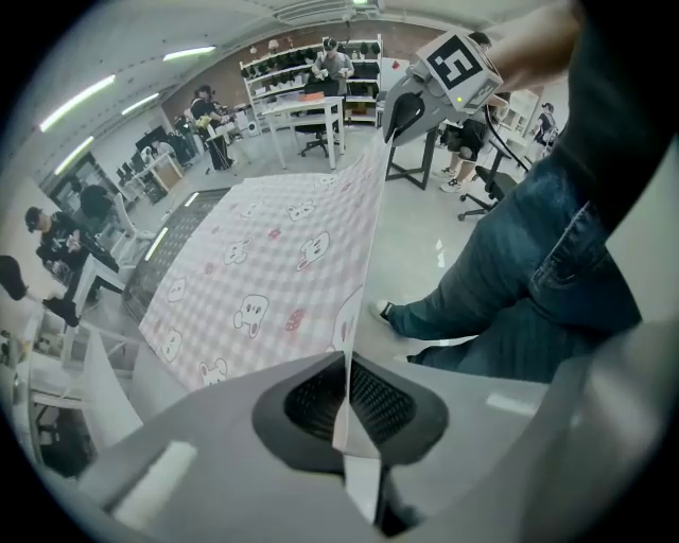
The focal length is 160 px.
The estimated depth of the spot at pixel (415,224) from the camera is 118.9 cm.
The spot at pixel (259,142) appears at a camera distance of 252.5 cm.
Going straight from the spot at pixel (392,231) to the spot at pixel (430,176) covers 107.2 cm.
Straight-line distance, the spot at pixel (373,308) to the spot at pixel (415,224): 77.7 cm.
The front-to-back separation from the spot at pixel (373,308) back to the spot at pixel (430,176) is 62.3 cm.
From where the picture was taken, the spot at pixel (335,169) is about 165.3 cm away.
